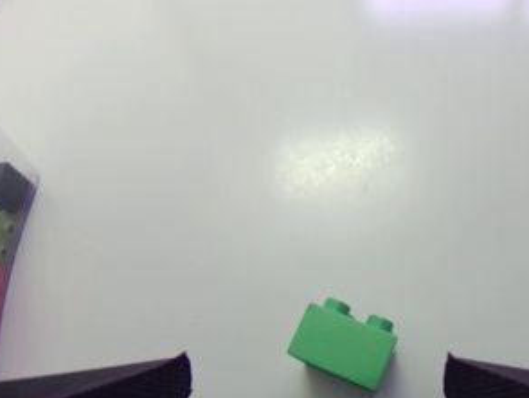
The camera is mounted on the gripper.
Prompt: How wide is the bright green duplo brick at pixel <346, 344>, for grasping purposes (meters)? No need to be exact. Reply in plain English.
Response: Probably around 0.02m.

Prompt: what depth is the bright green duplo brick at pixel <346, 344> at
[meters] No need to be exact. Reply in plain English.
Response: It's about 0.13m away.

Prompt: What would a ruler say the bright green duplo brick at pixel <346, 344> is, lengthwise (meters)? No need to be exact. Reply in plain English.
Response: My estimate is 0.03m.

